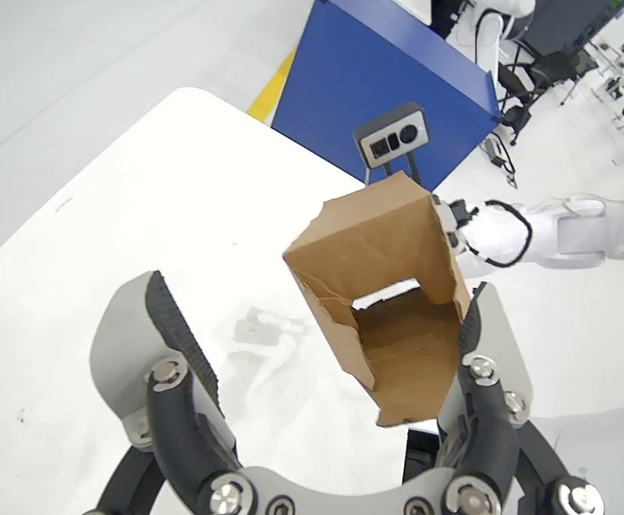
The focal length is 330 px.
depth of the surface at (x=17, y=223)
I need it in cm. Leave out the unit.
111.1
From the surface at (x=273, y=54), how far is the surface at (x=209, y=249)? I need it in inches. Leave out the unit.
81.5
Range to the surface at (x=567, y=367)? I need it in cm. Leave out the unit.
189.4
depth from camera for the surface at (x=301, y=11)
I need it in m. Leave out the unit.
2.594
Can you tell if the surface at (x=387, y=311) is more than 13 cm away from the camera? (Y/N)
Y.
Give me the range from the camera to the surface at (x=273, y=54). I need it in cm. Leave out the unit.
215.2
